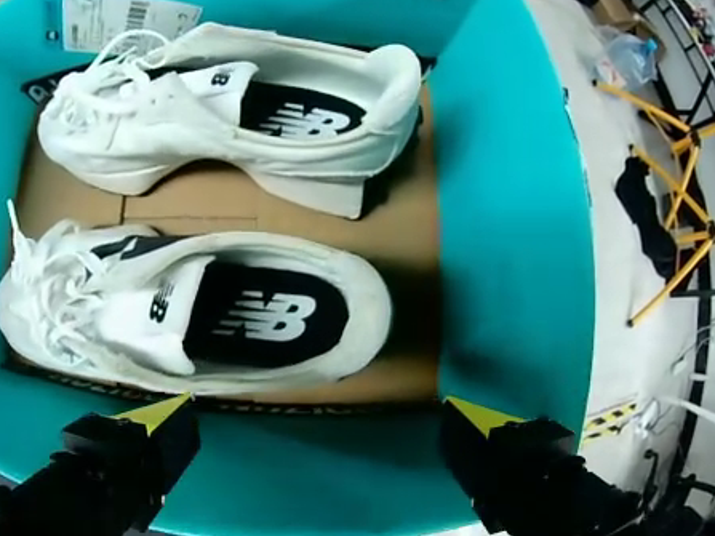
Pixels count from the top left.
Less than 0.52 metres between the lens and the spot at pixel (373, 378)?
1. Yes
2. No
1
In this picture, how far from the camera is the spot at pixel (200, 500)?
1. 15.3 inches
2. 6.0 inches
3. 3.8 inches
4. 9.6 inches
3
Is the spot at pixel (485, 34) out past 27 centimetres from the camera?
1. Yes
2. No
2
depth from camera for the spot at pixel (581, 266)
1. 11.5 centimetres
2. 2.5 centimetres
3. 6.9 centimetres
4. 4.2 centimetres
1
